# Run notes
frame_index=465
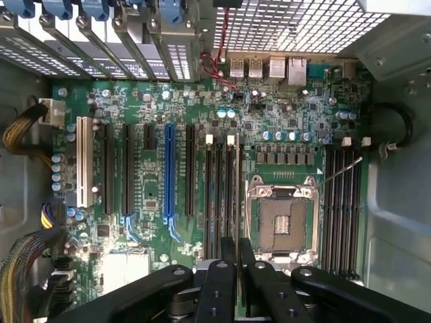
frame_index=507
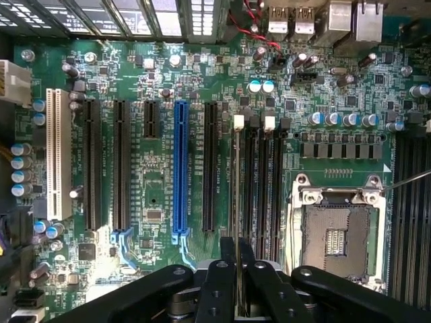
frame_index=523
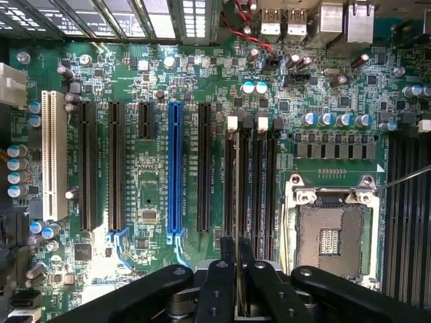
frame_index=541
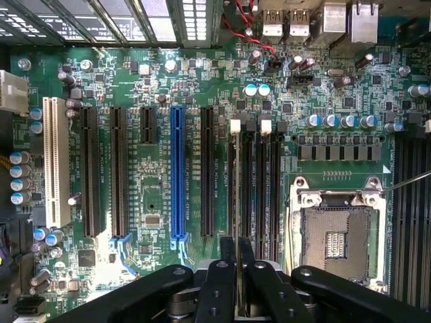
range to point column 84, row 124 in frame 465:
246 millimeters
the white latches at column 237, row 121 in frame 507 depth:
173 millimeters
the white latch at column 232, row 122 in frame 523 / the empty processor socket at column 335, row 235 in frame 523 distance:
116 millimeters
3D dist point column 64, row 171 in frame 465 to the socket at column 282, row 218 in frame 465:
225 millimeters
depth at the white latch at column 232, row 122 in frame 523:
174 millimeters
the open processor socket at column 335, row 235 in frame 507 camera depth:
197 millimeters
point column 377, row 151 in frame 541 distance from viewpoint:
188 millimeters
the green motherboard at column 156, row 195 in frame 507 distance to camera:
190 millimeters
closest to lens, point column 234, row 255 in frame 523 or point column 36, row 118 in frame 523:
Point column 234, row 255 in frame 523
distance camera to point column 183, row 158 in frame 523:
190 millimeters
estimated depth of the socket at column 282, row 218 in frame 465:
274 millimeters
